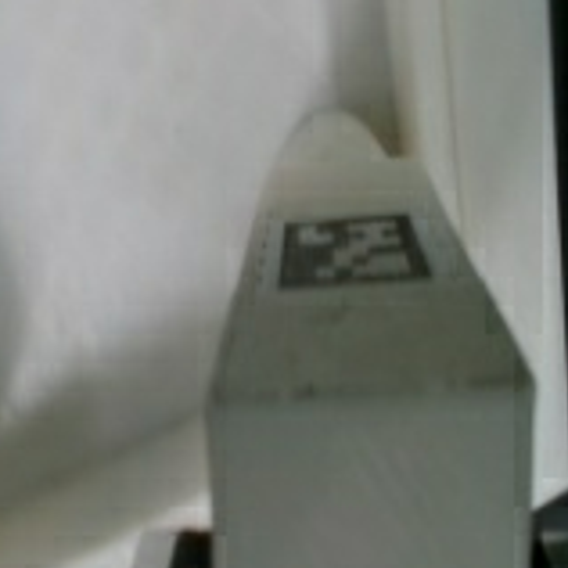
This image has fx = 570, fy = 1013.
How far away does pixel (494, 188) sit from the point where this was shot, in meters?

Roughly 0.117 meters

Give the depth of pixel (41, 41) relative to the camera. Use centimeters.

Roughly 13.4 centimeters

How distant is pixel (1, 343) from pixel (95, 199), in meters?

Roughly 0.032 meters

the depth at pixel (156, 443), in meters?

Roughly 0.150 meters

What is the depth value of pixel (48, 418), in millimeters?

Roughly 151 millimeters

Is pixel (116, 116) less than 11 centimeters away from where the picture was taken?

No

